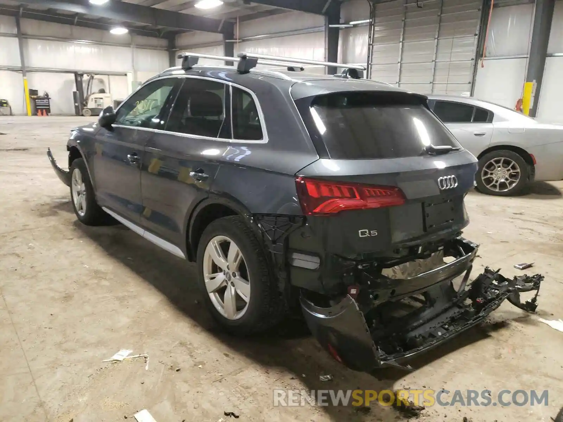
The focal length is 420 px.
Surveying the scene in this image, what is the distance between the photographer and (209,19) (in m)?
19.9

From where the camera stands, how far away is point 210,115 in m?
2.85

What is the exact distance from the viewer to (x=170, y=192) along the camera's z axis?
3.00 metres

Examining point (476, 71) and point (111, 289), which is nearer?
point (111, 289)

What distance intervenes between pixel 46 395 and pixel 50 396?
27 mm

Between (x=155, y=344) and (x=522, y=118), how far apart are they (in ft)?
20.6

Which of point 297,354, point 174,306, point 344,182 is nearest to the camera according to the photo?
point 344,182

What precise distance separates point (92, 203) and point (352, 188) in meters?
3.32

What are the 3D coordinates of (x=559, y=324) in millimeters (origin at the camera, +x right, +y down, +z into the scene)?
(1926, 784, 2943)

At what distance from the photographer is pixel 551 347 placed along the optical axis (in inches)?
105

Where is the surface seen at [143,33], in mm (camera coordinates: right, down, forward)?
(-8498, -10972, 26188)

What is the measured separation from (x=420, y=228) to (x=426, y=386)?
33.7 inches

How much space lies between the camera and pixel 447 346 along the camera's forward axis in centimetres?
266

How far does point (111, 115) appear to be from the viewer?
3836 mm

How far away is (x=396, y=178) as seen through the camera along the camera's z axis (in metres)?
2.18

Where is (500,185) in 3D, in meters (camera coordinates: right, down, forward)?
(3.43, -0.39, 6.66)

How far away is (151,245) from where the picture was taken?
14.0ft

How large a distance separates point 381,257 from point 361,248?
0.51 ft

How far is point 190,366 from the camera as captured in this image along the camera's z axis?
239cm

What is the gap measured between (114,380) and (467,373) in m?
1.95

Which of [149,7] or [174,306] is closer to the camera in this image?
[174,306]

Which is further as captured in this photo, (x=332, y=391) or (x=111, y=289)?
(x=111, y=289)

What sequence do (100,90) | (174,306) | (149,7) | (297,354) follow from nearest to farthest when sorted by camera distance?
(297,354) < (174,306) < (149,7) < (100,90)
